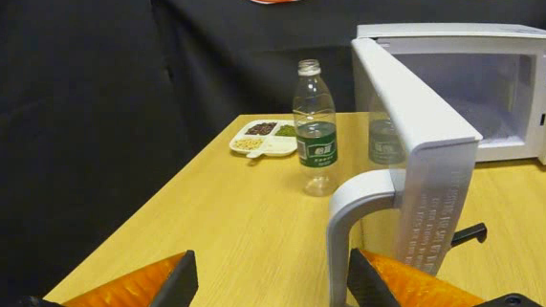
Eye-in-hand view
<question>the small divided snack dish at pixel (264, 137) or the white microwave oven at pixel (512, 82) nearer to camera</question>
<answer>white microwave oven</answer>
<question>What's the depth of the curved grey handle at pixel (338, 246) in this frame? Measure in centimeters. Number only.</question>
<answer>15.9</answer>
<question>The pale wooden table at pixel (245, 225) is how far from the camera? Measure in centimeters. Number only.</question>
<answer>41.2</answer>
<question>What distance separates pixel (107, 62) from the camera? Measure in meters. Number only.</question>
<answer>0.705</answer>
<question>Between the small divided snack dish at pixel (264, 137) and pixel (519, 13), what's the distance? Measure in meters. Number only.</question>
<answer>0.842</answer>
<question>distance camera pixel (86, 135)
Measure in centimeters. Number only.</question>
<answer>70.1</answer>
